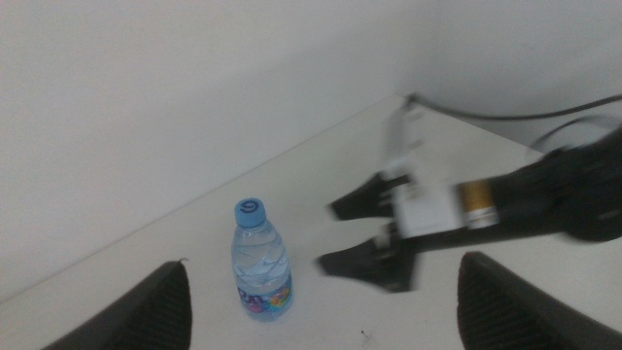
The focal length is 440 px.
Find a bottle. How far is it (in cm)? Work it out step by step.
Pixel: (259, 261)
Edges: (232, 265), (286, 254)
Size in the image = √((286 − 232)² + (265 − 254)²) = 55 px
Physical size ≈ 6.2 cm
Distance = focal length × physical size ÷ size in the image = 440 × 6.2 ÷ 55 = 49.6 cm
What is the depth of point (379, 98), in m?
0.955
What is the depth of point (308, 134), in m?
0.859
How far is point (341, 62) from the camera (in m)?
0.830
